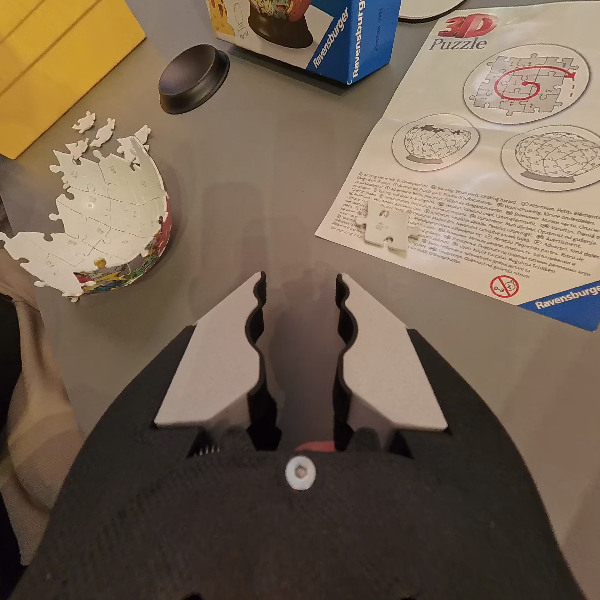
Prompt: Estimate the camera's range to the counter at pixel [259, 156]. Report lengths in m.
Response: 0.215 metres

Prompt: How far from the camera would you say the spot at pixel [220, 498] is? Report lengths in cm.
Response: 4.6 centimetres

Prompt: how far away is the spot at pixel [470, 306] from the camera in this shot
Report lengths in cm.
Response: 13.2 centimetres

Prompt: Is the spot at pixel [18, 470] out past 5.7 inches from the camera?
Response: yep

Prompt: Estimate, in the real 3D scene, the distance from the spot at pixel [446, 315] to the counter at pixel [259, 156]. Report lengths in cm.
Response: 19.1 centimetres

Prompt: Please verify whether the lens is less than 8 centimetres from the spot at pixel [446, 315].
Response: nope

